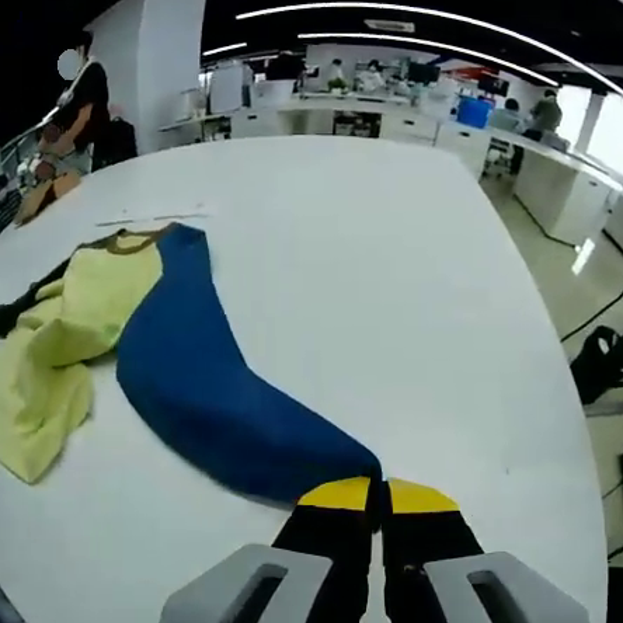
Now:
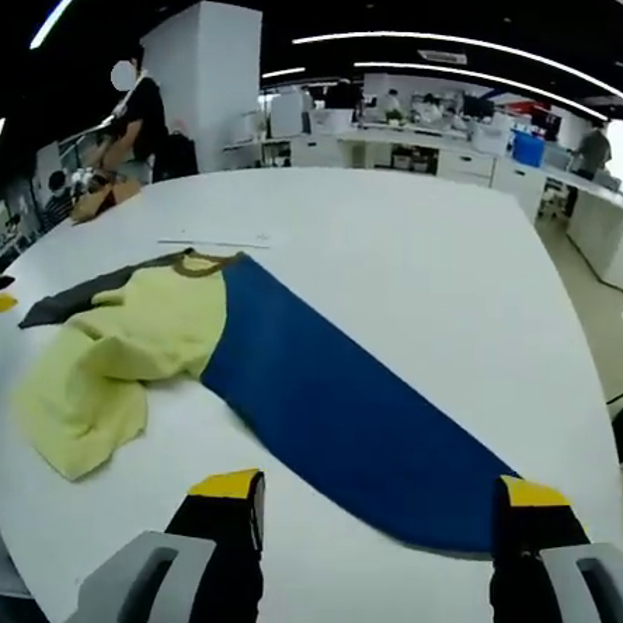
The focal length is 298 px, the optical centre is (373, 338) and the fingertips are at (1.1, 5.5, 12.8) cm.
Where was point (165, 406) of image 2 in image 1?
[108, 383]
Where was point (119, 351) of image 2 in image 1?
[62, 334]
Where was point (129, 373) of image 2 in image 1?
[73, 357]
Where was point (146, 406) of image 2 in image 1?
[91, 386]
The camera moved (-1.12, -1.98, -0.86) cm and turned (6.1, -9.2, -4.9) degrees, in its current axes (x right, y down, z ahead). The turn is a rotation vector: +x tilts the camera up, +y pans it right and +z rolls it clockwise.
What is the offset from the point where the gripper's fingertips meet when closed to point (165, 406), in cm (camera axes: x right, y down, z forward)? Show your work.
Same point in image 1: (108, 383)
Lens distortion: too large to triangulate
Estimated depth ≈ 20.6 cm
Right of the camera ≈ -17.8 cm
Down from the camera ≈ 5.9 cm
Offset = (right, down, depth) - fingertips = (-17.8, 5.9, 20.6) - (1.1, 5.5, 12.8) = (-18.9, 0.4, 7.8) cm
Between the fingers? no
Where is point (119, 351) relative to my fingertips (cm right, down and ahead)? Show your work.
Same point in image 1: (62, 334)
Lens distortion: too large to triangulate
Estimated depth ≈ 19.6 cm
Right of the camera ≈ -22.8 cm
Down from the camera ≈ 1.2 cm
Offset = (right, down, depth) - fingertips = (-22.8, 1.2, 19.6) - (1.1, 5.5, 12.8) = (-23.9, -4.3, 6.8) cm
Between the fingers? no
